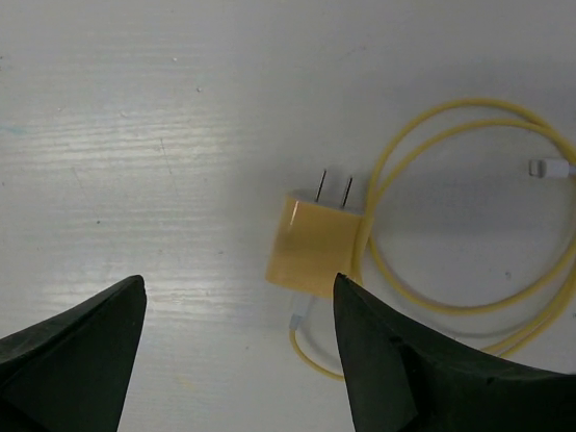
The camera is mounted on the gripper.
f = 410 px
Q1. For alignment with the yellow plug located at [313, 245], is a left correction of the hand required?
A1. No.

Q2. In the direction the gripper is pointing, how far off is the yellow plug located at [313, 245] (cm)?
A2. Approximately 3.3 centimetres.

